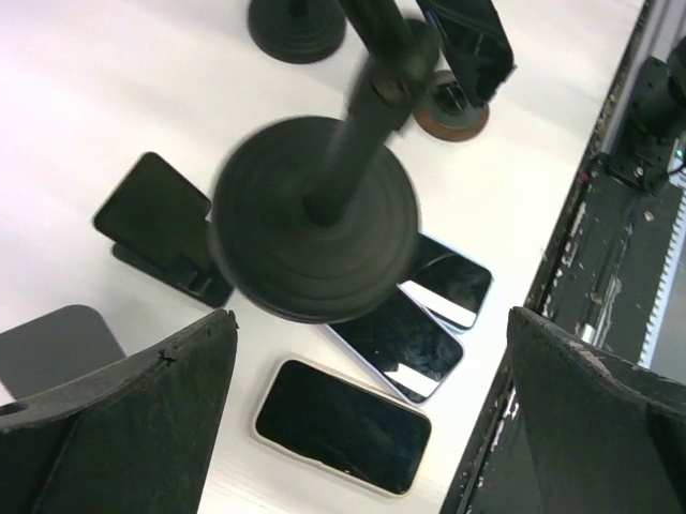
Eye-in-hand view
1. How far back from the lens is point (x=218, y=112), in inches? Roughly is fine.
~19 inches
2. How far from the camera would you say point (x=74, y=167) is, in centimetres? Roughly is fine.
~46 centimetres
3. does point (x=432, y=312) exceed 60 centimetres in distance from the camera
Nope
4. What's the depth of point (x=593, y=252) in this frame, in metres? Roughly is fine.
~0.49 metres
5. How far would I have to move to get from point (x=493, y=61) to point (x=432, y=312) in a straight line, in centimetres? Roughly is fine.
~25 centimetres
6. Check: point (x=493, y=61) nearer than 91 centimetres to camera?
Yep
